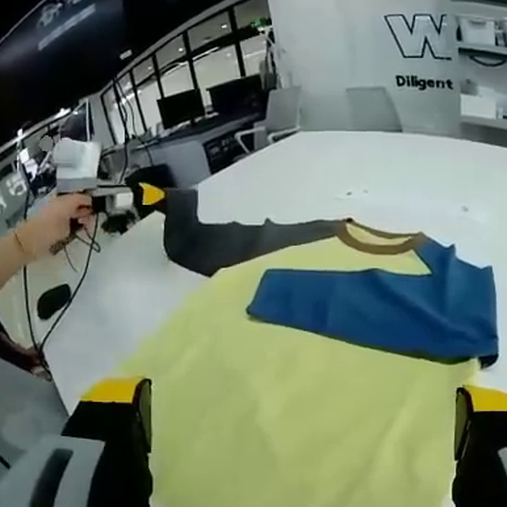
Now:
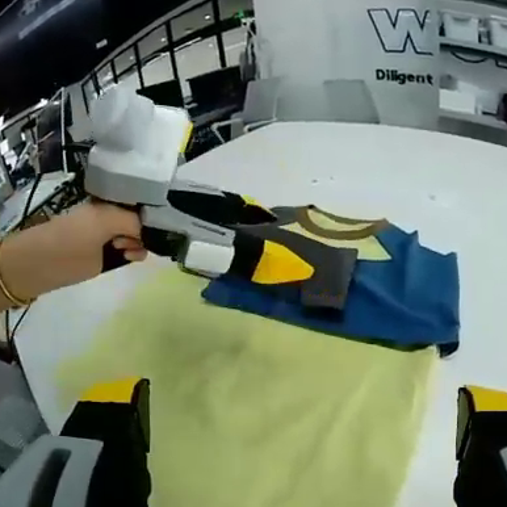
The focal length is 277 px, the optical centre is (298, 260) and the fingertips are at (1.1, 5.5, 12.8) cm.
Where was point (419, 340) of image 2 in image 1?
[461, 353]
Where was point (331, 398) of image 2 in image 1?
[378, 411]
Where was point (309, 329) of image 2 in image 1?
[354, 343]
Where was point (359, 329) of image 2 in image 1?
[403, 343]
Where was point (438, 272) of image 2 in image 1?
[476, 286]
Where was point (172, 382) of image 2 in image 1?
[216, 397]
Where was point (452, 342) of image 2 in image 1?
[492, 354]
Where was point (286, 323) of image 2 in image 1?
[331, 338]
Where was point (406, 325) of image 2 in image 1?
[448, 338]
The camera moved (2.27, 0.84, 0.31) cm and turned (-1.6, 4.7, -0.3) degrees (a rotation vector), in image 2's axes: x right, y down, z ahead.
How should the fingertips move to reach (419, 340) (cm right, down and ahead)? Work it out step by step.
Match in image 1: (461, 353)
Lens distortion: too large to triangulate
Estimated depth ~ 22.3 cm
Right of the camera ~ 10.8 cm
Down from the camera ~ 7.2 cm
Offset = (right, down, depth) - fingertips = (10.8, 7.2, 22.3) - (1.1, 5.5, 12.8) = (9.7, 1.7, 9.5) cm
Between the fingers? no
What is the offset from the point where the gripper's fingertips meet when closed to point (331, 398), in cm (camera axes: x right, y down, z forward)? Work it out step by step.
Match in image 1: (378, 411)
Lens distortion: too large to triangulate
Estimated depth ~ 20.2 cm
Right of the camera ~ 2.7 cm
Down from the camera ~ 11.1 cm
Offset = (right, down, depth) - fingertips = (2.7, 11.1, 20.2) - (1.1, 5.5, 12.8) = (1.6, 5.6, 7.4) cm
Between the fingers? no
